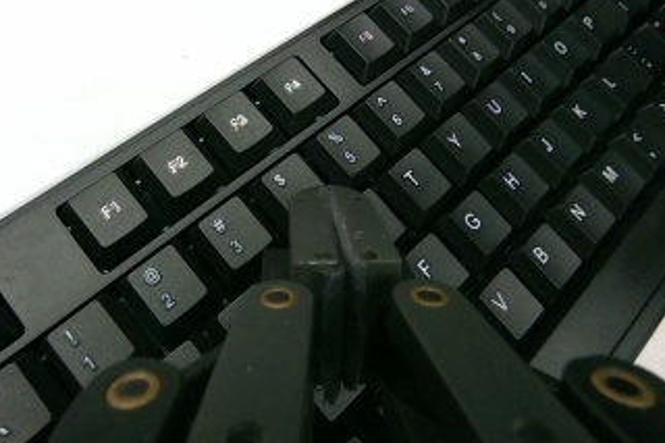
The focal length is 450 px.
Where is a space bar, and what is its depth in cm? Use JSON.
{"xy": [593, 325], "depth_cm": 11.6}
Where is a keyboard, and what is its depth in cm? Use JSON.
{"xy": [501, 94], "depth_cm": 13.5}
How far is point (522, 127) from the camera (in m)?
0.135
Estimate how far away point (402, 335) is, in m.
0.065
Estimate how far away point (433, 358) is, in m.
0.056
